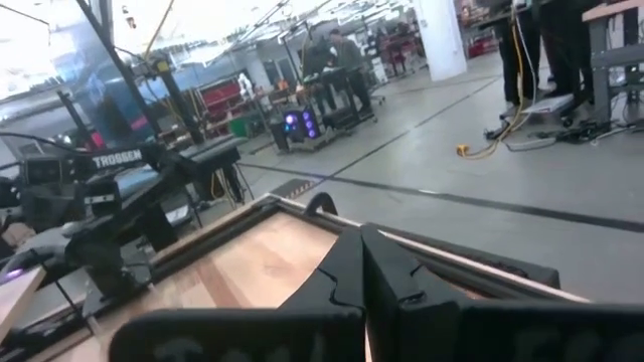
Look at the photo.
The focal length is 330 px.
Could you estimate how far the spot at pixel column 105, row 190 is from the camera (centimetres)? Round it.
56
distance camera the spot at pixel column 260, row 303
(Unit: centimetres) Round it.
48
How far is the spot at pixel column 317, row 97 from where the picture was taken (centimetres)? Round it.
491
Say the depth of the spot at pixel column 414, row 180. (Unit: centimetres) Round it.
280
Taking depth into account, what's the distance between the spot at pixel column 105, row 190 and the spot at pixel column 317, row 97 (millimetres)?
4545
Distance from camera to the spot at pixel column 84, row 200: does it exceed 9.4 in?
Yes.
